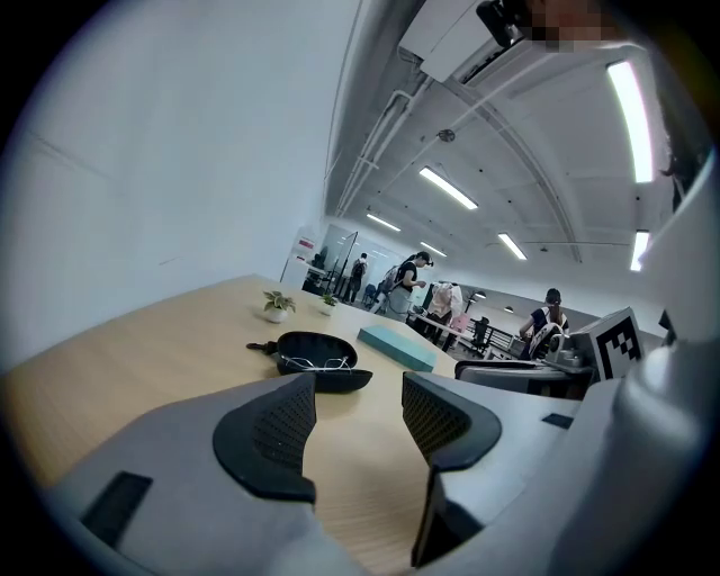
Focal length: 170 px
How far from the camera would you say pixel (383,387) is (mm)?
That's 323 millimeters.
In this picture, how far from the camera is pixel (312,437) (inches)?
The depth is 6.3 inches.
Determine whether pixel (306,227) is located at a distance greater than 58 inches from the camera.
yep
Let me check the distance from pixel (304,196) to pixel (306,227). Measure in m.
Roughly 0.591 meters.
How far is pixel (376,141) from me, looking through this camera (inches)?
The depth is 77.3 inches.
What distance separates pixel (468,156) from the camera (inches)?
I'd say 92.2 inches.
